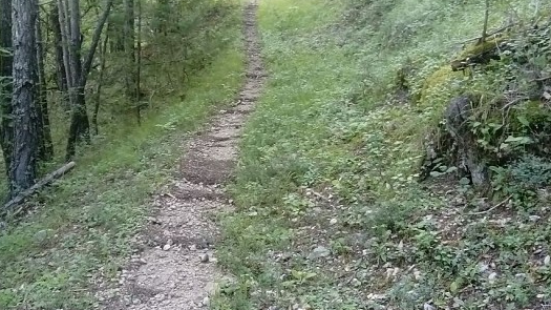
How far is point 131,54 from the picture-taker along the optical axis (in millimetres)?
14114

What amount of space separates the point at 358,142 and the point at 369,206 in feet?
6.82

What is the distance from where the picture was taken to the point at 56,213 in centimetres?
777

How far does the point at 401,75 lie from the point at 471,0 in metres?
3.61

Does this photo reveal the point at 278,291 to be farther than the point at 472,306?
Yes

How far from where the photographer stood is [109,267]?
5989 mm

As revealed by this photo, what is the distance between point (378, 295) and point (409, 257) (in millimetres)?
521

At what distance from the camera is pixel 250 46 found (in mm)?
19473

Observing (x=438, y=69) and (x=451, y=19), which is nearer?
(x=438, y=69)

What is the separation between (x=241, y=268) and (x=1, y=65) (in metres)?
8.69

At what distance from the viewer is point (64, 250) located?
6.53 meters

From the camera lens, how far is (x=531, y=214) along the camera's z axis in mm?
4848

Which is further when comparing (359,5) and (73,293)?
(359,5)

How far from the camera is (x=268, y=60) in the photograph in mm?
17042

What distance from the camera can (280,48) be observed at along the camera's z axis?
1786 cm

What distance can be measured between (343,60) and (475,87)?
7.75 m

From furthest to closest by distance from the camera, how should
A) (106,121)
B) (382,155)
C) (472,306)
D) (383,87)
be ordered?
(106,121) > (383,87) > (382,155) > (472,306)

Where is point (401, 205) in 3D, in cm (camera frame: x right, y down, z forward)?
(133, 53, 587)

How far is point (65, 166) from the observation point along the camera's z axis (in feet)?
33.1

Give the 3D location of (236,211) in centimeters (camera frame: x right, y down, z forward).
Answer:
(-53, 76, 728)

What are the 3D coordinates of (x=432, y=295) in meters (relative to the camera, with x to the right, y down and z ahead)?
(1.29, 1.15, 4.62)

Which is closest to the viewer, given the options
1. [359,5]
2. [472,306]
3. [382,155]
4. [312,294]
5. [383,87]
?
[472,306]

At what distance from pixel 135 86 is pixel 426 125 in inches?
365
